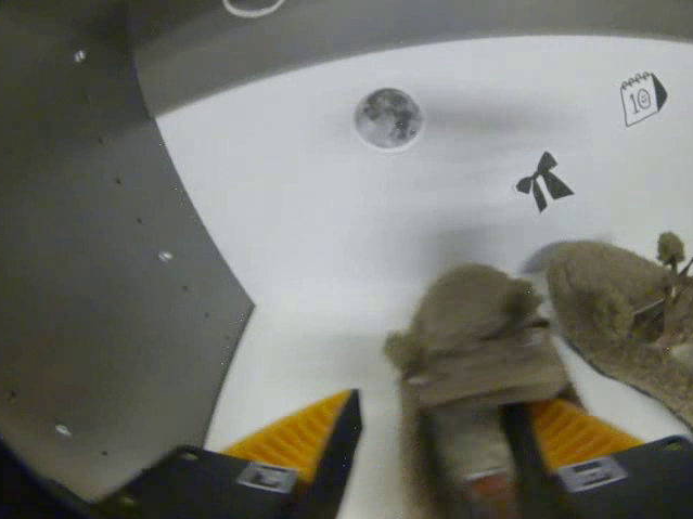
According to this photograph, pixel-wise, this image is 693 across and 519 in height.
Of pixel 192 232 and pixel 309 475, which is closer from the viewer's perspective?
pixel 309 475

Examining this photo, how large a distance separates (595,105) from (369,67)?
152mm

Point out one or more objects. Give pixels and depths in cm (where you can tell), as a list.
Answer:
- bow [542,181]: 20.8 cm
- calendar [641,96]: 14.5 cm
- moon [388,119]: 19.8 cm
- shoe cabinet [51,260]

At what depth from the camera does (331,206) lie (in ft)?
0.82

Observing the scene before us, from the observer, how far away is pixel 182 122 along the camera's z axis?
0.21m

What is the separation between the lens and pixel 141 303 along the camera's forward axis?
0.20 m

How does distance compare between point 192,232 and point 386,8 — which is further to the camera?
point 192,232

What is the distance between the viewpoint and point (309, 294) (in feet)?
1.04

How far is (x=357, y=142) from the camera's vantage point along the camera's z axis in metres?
0.21

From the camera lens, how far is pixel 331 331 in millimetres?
297

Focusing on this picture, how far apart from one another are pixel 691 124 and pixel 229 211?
0.38 meters

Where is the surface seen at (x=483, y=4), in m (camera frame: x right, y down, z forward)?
(0.069, -0.164, 0.134)

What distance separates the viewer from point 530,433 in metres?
0.09

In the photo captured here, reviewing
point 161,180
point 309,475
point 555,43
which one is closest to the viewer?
point 309,475

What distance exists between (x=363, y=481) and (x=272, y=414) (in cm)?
9.0

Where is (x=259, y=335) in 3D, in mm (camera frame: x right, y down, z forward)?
(-81, 79, 306)

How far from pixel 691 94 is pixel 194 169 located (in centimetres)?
38.8

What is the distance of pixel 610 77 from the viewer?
144 mm
